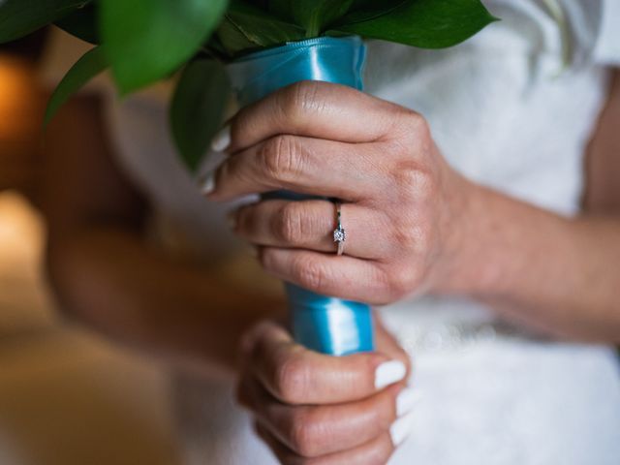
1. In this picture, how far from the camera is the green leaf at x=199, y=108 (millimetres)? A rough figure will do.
410mm
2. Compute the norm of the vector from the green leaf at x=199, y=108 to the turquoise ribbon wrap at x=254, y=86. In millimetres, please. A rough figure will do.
49mm
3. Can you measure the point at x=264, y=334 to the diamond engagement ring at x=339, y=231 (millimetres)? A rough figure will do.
72mm
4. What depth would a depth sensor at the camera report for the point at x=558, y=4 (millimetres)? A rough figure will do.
424mm
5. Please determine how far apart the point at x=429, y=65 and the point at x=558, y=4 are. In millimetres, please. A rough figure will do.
59mm
